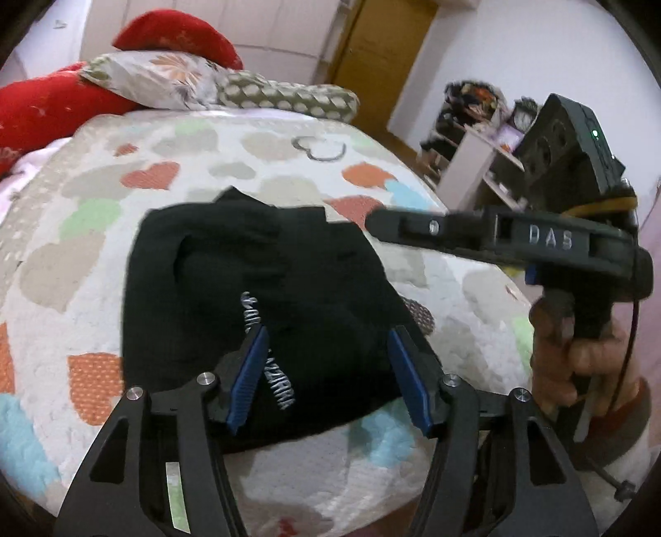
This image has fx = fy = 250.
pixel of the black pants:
[256, 298]
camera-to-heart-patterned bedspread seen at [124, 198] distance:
0.231 m
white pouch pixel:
not in view
